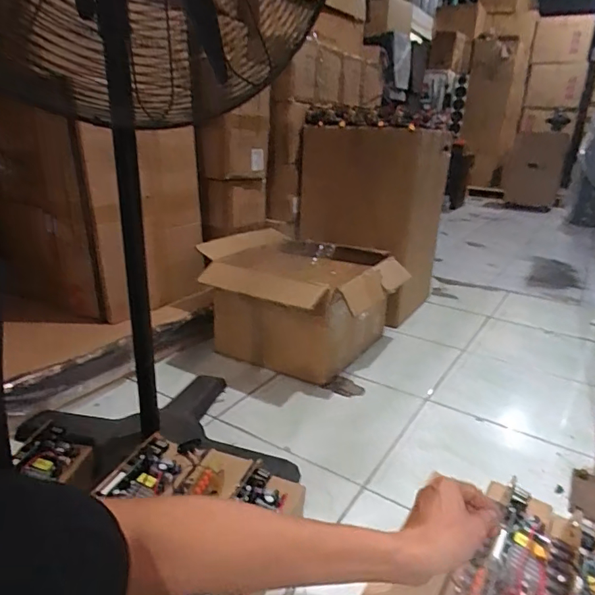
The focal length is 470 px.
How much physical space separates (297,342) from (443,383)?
1.415 ft

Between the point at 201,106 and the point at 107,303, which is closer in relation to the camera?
the point at 201,106

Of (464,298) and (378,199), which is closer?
(378,199)

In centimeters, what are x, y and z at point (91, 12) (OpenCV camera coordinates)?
(-33.3, -46.2, 75.7)

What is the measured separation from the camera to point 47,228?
131.6 cm

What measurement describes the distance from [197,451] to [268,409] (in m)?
0.307

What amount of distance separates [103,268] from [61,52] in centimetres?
52.0

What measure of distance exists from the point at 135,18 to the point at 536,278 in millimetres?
2191

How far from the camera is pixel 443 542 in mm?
411

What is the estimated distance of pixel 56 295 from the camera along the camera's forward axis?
1.370 metres

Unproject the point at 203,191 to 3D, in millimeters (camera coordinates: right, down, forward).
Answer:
(-316, -358, 1575)

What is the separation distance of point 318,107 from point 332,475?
120.5 cm

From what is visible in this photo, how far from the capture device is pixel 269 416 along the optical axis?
116.7 centimetres

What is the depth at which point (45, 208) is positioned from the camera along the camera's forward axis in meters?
1.294

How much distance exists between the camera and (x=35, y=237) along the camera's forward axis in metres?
1.343

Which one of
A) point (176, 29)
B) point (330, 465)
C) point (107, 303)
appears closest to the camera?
point (176, 29)

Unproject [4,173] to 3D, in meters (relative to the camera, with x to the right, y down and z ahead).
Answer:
(-0.827, -0.351, 1.320)

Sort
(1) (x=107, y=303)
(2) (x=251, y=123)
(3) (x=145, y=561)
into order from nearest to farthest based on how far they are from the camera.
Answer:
(3) (x=145, y=561), (1) (x=107, y=303), (2) (x=251, y=123)

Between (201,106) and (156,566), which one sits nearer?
(156,566)

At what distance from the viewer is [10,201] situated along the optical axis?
52.78 inches

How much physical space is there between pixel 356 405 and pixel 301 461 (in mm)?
272

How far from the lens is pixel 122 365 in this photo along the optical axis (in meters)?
1.220

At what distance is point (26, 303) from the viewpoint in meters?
1.407
